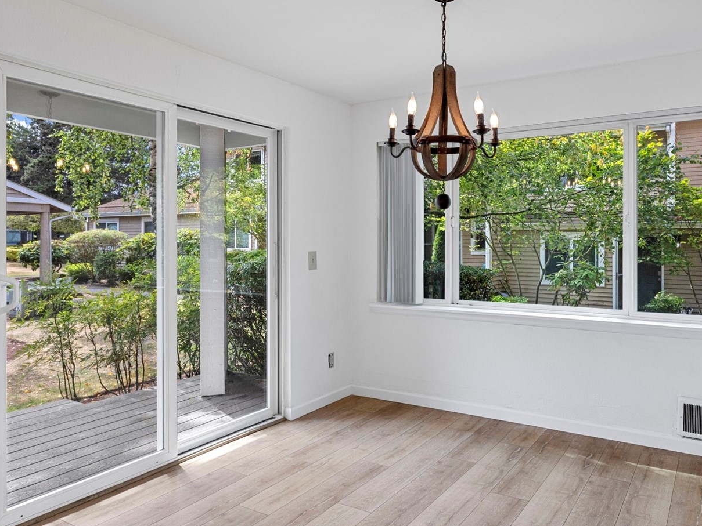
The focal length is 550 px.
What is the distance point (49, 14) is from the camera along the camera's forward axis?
8.89 ft

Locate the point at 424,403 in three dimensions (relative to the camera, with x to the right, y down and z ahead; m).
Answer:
(0.59, 1.13, 4.43)

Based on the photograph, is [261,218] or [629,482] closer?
[629,482]

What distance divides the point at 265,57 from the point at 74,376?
7.10 ft

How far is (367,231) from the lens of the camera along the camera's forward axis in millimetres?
4697

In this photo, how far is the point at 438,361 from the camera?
14.3 feet

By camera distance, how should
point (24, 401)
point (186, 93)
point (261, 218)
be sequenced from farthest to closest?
point (261, 218), point (186, 93), point (24, 401)

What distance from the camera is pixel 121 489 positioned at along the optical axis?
3085mm

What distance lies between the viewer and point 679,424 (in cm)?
334

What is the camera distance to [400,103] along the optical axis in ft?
14.7

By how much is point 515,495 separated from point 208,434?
200 cm

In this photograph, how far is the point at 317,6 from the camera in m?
2.73

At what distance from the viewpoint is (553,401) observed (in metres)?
3.82

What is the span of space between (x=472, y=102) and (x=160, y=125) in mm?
2251

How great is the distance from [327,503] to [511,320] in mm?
1850

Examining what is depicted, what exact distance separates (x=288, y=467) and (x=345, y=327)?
1.62 meters

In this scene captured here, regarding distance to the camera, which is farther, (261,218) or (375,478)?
(261,218)

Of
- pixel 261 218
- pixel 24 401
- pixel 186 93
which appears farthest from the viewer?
pixel 261 218

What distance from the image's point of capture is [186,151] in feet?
11.6

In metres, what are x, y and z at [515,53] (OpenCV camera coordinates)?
(1.02, -1.31, 3.33)

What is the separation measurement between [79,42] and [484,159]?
2.75 metres

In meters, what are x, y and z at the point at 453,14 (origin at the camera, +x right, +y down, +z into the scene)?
(0.53, -1.28, 2.77)
